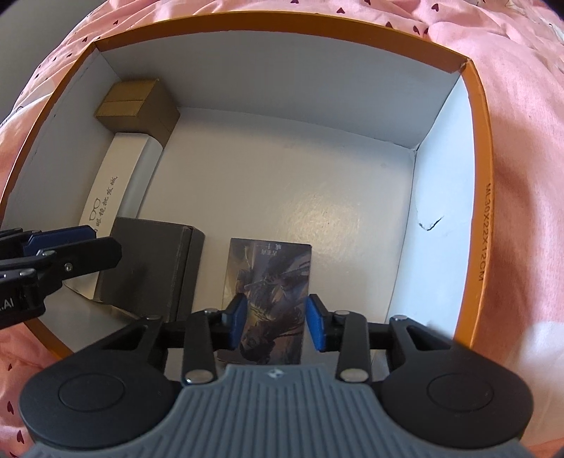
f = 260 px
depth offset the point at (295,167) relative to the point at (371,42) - 10 cm
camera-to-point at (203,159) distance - 22 cm
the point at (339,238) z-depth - 20 cm
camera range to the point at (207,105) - 23 cm
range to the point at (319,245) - 20 cm
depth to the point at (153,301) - 17 cm
